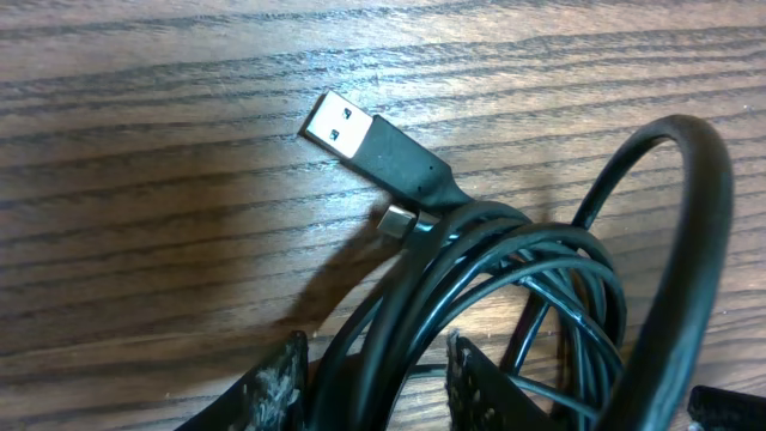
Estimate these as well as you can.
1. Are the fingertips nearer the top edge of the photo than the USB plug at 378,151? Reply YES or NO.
NO.
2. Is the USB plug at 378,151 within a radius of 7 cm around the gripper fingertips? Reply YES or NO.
YES.
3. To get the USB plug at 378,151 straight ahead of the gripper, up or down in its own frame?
Up.
